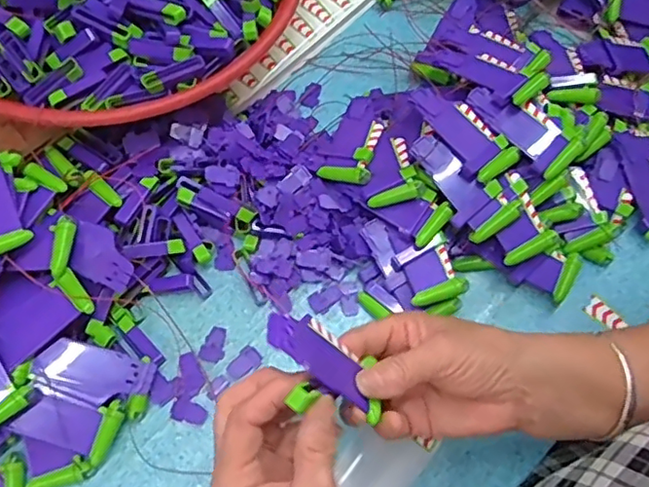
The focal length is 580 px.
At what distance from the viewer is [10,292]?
398 mm

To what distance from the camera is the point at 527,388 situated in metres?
0.340

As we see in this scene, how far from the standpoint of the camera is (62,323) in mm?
409

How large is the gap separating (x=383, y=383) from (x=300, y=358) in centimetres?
5.6

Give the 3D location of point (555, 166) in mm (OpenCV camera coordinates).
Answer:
(172, -58, 434)

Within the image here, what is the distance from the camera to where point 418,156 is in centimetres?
44.7

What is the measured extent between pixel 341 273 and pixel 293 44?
0.218 m

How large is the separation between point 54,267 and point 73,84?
5.26 inches

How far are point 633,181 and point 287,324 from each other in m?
0.335

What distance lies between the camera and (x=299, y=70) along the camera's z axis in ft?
1.738

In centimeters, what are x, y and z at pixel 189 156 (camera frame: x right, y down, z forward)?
(-10.7, -6.9, 46.1)

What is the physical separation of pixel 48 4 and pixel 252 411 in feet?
1.126

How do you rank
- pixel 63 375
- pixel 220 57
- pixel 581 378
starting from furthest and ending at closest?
pixel 220 57 → pixel 63 375 → pixel 581 378

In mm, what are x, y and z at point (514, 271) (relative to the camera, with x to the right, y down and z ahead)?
(149, 22, 457)

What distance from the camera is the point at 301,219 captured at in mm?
456

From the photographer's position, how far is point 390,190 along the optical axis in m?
0.444

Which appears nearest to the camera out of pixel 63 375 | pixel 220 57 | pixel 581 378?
pixel 581 378

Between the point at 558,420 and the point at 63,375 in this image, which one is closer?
the point at 558,420

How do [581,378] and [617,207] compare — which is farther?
[617,207]

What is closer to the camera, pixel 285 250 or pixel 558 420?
pixel 558 420

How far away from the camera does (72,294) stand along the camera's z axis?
15.69 inches

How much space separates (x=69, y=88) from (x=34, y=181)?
0.236ft

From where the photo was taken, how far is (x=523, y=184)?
43.4 cm
